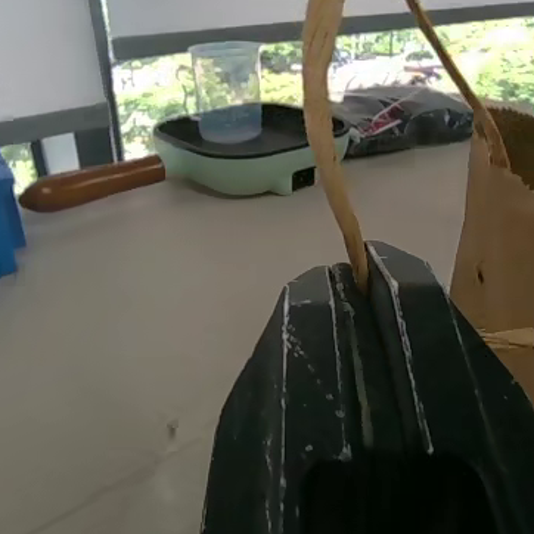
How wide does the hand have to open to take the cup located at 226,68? about 6.5cm
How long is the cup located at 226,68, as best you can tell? about 9.9cm
